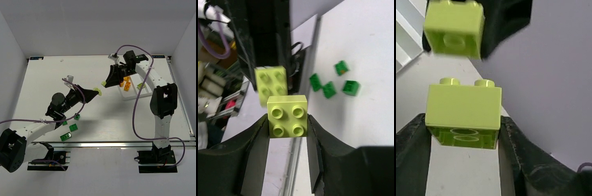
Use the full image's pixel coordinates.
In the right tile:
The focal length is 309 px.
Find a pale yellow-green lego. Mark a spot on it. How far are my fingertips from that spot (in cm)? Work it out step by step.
Where the fingertips would meet: pixel (464, 122), depth: about 14.9 cm
Pale yellow-green lego: pixel (463, 113), depth: about 12.9 cm
Ahead = object depth - fingertip depth = 12.9 - 14.9 = -2.0 cm
Right of the fingertips: about 0.0 cm
Down from the fingertips: about -0.6 cm
Straight-line distance = sqrt(ahead^2 + right^2 + down^2) = sqrt((-2.0)^2 + 0.0^2 + (-0.6)^2) = 2.1 cm
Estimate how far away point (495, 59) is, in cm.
78.6
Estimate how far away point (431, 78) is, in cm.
58.7
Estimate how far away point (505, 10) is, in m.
0.208
